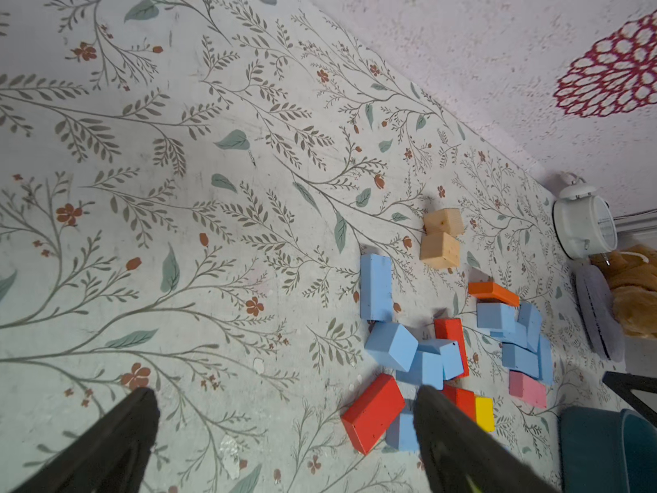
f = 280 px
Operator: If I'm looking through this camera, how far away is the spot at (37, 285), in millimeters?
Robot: 137 millimeters
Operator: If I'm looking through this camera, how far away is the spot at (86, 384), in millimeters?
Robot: 143 millimeters
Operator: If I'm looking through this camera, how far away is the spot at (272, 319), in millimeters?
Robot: 223 millimeters
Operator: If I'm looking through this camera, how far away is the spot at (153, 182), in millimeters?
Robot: 184 millimeters
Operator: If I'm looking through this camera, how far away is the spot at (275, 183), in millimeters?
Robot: 249 millimeters
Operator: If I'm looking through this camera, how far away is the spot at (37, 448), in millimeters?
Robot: 127 millimeters
